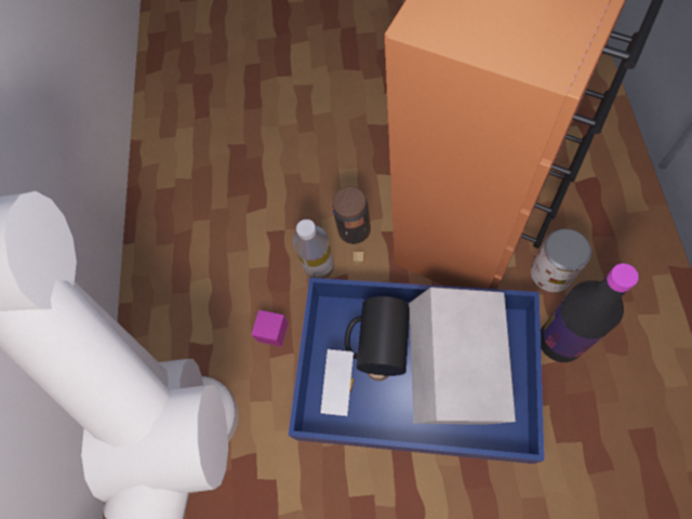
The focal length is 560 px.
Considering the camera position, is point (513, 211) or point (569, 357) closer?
point (513, 211)

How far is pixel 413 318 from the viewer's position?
0.881 meters

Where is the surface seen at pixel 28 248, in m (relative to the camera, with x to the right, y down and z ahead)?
(-0.253, -0.009, 0.449)

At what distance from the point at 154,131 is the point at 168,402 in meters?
0.834

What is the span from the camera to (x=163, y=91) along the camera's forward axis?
1.255 metres

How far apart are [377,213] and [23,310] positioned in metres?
0.717

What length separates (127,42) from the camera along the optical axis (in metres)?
1.260

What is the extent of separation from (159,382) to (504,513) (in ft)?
1.944

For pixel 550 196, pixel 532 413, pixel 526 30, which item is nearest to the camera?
pixel 526 30

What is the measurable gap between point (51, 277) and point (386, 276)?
643 mm

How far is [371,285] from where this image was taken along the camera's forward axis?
947 millimetres

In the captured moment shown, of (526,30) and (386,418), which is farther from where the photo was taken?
(386,418)

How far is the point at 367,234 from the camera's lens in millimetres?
1044

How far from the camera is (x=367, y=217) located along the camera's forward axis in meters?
0.996

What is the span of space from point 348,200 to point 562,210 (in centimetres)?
40.8

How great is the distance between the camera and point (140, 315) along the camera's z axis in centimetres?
104.7

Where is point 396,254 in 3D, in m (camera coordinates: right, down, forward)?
(0.089, -0.009, 0.996)

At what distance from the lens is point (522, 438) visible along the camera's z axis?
89.7cm

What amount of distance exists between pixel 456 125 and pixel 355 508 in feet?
2.011

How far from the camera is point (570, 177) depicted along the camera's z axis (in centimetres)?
76.1

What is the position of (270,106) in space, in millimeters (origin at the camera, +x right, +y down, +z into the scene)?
(-162, -329, 1210)

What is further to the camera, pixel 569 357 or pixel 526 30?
pixel 569 357

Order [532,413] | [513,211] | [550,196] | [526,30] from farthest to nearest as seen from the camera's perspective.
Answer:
[550,196] > [532,413] > [513,211] > [526,30]
